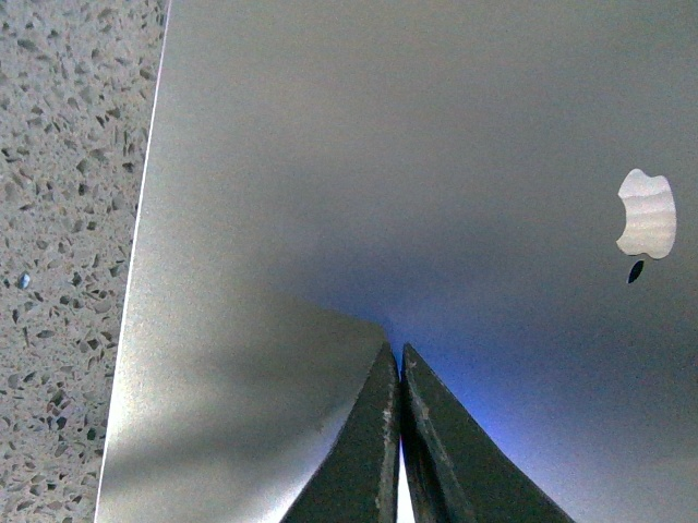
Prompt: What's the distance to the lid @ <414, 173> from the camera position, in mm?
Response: 105 mm or so.

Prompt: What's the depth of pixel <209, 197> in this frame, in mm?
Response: 93 mm.

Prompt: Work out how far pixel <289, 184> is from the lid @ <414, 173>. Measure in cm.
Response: Around 3.1 cm.

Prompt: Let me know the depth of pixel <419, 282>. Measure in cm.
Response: Roughly 10.6 cm.

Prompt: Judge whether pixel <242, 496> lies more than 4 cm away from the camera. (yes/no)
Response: Yes

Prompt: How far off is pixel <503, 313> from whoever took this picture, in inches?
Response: About 4.4 in from the camera.

